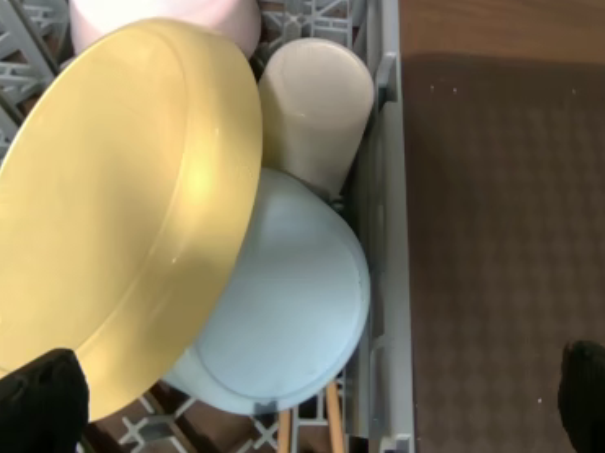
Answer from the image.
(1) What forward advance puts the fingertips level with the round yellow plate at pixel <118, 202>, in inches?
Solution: I'd say 4.0 in.
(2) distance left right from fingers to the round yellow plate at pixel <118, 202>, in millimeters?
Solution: From here, 73 mm to the left.
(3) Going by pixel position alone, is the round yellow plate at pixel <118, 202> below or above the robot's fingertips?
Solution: The round yellow plate at pixel <118, 202> appears above the robot's fingertips in the picture.
